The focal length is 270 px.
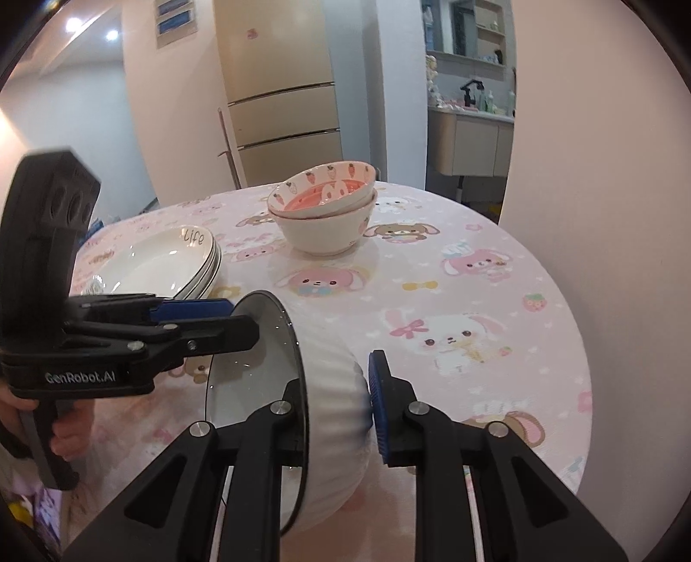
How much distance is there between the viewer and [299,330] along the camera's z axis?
89 millimetres

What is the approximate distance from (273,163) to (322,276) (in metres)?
1.178

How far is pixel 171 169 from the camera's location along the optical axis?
1.523 meters

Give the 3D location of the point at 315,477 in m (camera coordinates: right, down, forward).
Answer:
(-0.008, 0.054, 0.063)

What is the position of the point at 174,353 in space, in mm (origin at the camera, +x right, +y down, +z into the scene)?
(-75, 29, 98)

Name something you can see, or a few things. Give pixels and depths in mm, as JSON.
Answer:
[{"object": "round table", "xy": [475, 303], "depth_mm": 226}]

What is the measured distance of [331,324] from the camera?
22.2 centimetres

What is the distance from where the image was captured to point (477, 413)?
0.149 meters

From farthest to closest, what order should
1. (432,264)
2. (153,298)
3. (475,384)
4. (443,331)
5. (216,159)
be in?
(216,159) → (432,264) → (443,331) → (475,384) → (153,298)

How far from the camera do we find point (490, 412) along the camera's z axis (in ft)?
0.483

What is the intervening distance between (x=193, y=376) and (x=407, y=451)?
0.192m

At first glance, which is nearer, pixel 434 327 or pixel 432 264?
pixel 434 327

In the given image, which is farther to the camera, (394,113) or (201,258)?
(394,113)

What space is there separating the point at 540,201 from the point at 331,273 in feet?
1.294

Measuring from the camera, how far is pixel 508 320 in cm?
20.5

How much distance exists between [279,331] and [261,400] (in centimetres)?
4.5

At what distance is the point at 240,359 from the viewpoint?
0.148m

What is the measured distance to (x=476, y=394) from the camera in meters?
0.160
